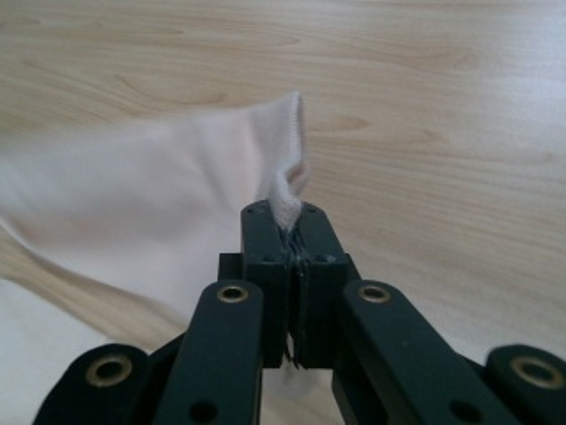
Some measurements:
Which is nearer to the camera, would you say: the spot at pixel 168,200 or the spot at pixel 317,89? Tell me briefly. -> The spot at pixel 168,200, by the look of it.
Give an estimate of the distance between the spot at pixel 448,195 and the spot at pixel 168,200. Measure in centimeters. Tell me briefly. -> Roughly 13.5cm.
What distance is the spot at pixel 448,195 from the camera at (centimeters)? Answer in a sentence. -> The spot at pixel 448,195 sits about 17.9cm away.
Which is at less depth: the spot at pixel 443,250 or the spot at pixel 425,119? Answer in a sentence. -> The spot at pixel 443,250 is closest.
